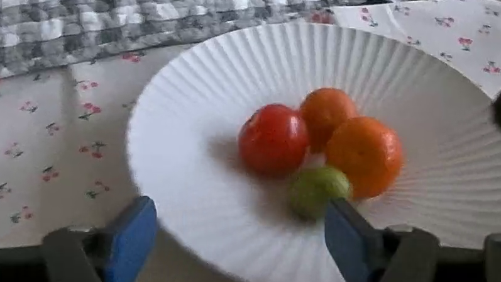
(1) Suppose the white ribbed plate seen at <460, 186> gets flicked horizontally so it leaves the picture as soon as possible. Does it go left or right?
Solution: Right
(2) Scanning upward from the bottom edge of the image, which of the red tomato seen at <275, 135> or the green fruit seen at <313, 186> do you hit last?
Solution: The red tomato
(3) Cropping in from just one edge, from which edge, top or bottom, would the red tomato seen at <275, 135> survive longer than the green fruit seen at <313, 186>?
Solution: Bottom
